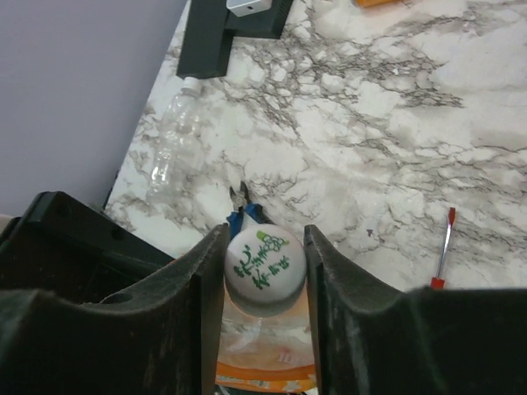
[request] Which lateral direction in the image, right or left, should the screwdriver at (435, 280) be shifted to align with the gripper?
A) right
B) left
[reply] B
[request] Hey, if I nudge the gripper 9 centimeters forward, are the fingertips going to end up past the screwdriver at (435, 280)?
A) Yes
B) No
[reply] A
